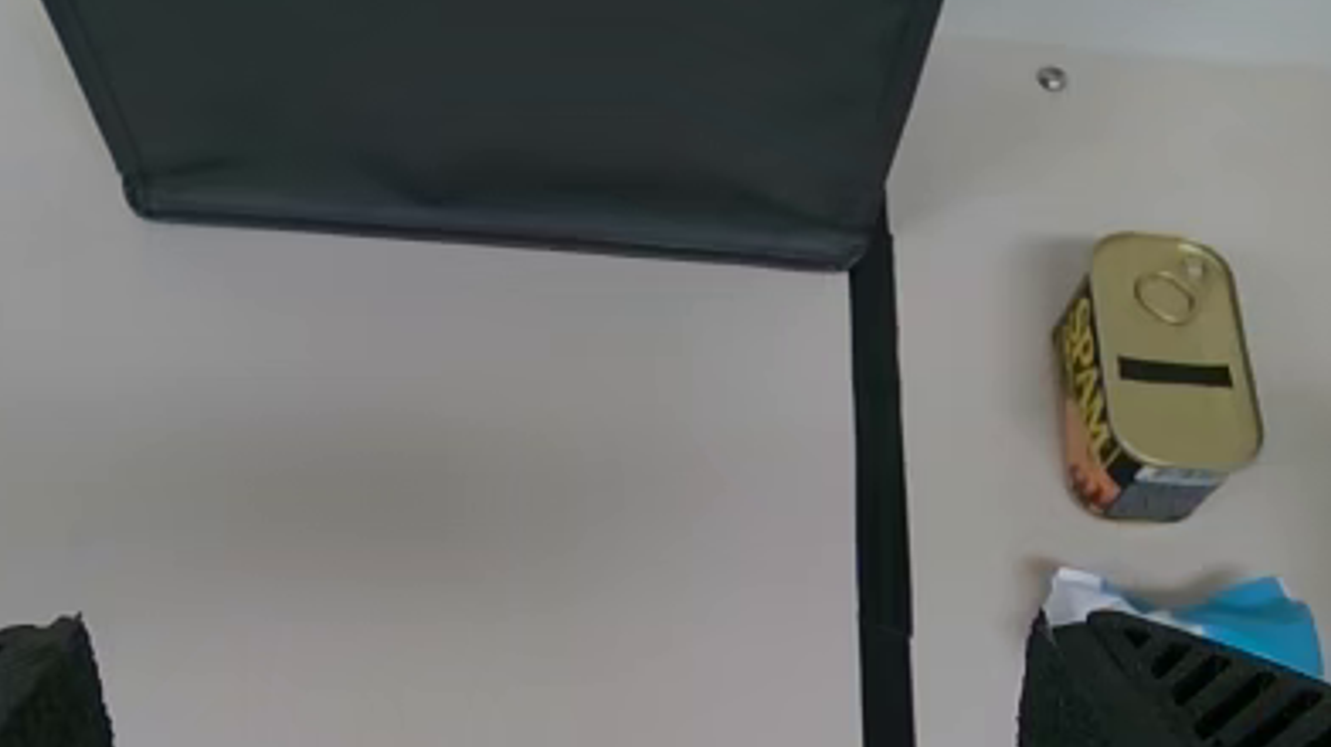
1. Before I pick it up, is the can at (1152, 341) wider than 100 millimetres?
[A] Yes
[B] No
B
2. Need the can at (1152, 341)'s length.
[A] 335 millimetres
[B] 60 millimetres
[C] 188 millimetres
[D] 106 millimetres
D
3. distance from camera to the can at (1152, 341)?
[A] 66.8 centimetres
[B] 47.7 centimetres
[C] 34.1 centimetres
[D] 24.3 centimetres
B
